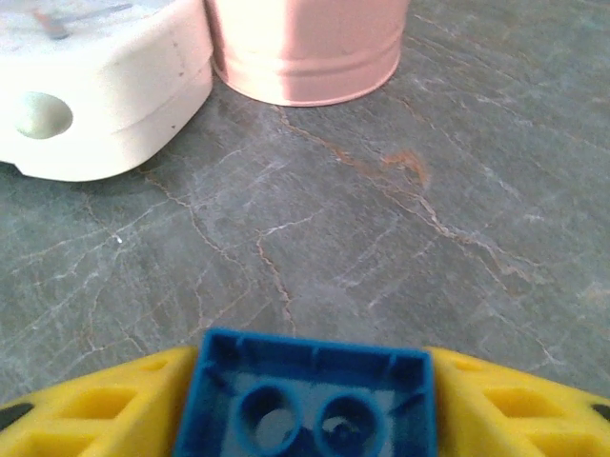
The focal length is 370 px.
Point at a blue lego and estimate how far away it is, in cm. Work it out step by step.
Location: (270, 395)
Edge pixels: (189, 392), (433, 392)
Size in pixels = 433 - 189 = 244 px
True size: about 5.0 cm
Distance = focal length * true size / size in pixels = 370 * 5.0 / 244 = 7.6 cm
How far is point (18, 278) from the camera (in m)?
0.113
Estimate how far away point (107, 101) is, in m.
0.104
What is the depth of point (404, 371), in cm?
8.1
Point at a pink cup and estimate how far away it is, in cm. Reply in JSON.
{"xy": [289, 52], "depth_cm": 14.0}
